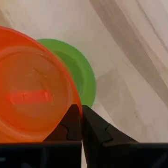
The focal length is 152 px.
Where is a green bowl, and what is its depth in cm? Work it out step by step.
Position in the image: (83, 74)
Opposite edges: (54, 39), (94, 97)
Span in pixels = sqrt((94 - 54)^2 + (97 - 39)^2) = 70 px
Real span ≈ 10.4 cm
Depth = focal length * real span / span in pixels = 152 * 10.4 / 70 = 22.6 cm
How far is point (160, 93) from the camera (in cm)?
22.1
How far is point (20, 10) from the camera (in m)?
0.211
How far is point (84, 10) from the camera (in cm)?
20.4
